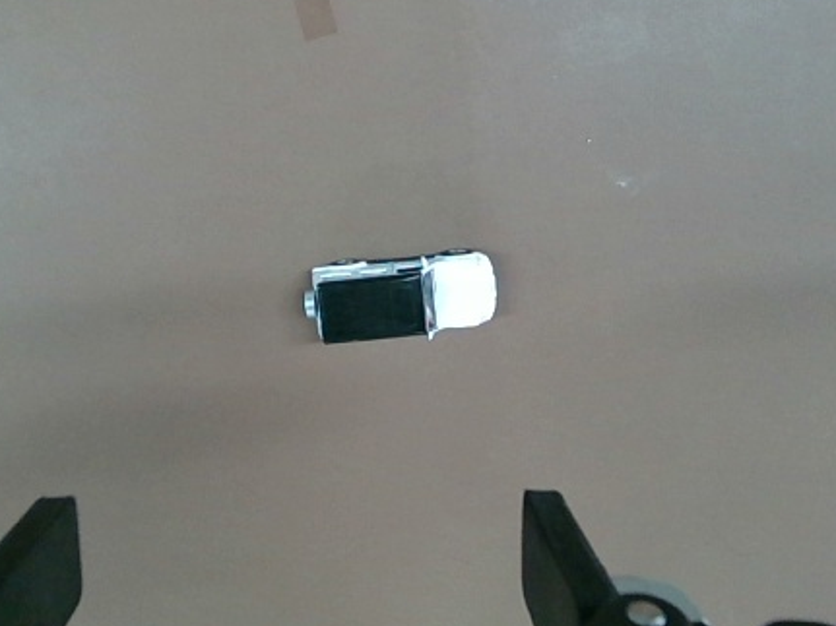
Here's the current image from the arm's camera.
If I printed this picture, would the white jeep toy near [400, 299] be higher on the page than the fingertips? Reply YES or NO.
YES.

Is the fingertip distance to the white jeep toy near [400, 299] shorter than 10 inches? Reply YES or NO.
NO.

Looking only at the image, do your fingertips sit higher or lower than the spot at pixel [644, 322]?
Lower.

